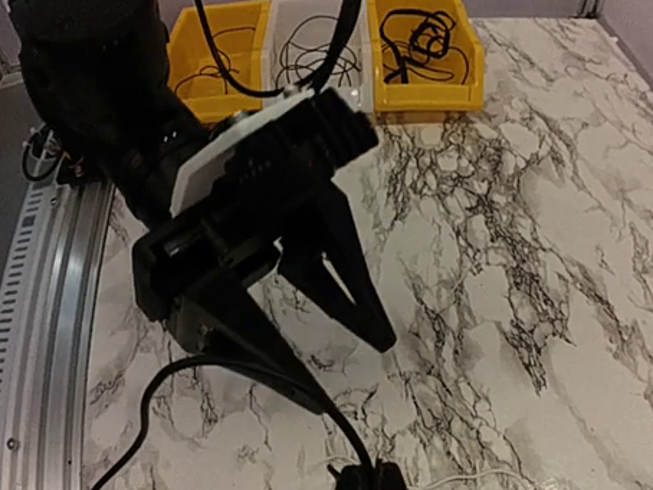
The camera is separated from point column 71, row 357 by 16.2 in.
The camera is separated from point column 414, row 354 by 15.5 in.
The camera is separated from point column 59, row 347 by 16.5 in.
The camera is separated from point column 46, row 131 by 23.7 in.
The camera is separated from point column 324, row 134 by 5.8 in.
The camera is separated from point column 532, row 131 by 20.7 in.
